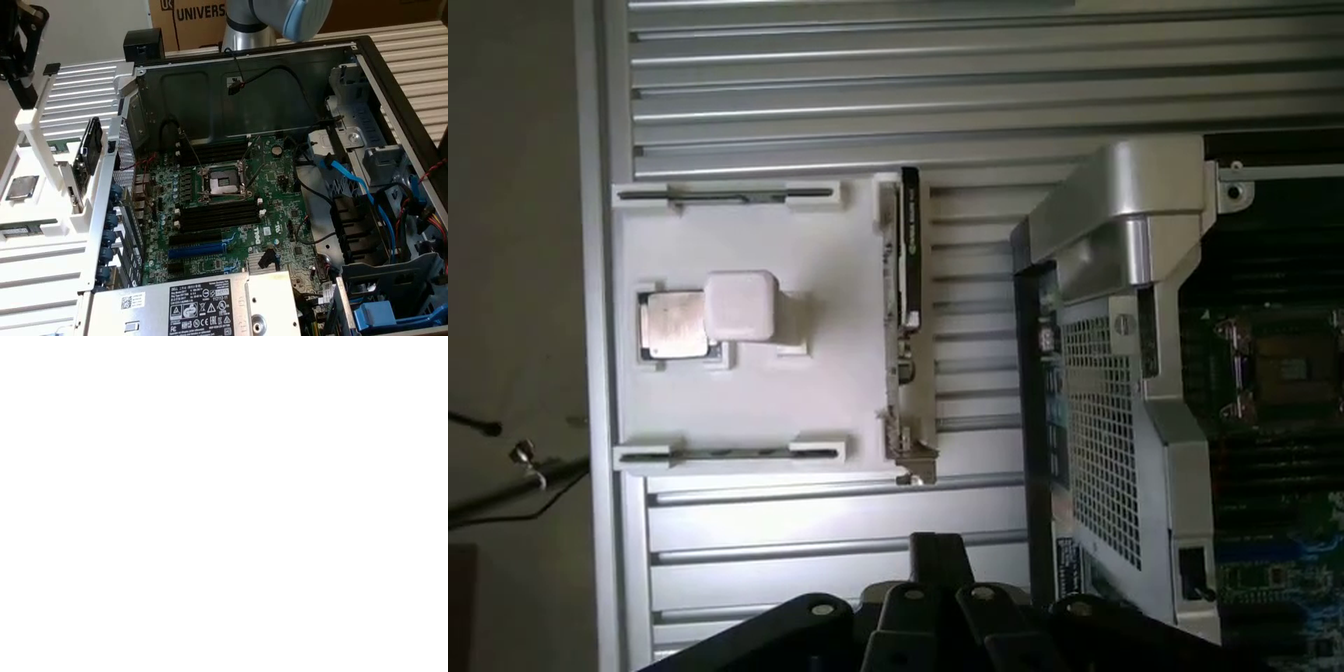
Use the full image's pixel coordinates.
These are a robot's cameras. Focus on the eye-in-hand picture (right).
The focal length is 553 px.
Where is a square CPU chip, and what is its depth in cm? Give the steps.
Pixel: (671, 324)
Edges: (677, 291), (680, 359)
Size in the image = √((680 − 677)² + (359 − 291)²) = 68 px
Real size ≈ 4.3 cm
Distance from the camera = focal length × real size / size in the image = 553 × 4.3 / 68 = 35.0 cm
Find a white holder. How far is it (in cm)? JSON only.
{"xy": [826, 392], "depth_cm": 36.5}
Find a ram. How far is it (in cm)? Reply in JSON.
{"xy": [763, 195], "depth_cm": 35.1}
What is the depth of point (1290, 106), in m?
0.38
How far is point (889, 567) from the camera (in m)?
0.38
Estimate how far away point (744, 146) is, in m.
0.38
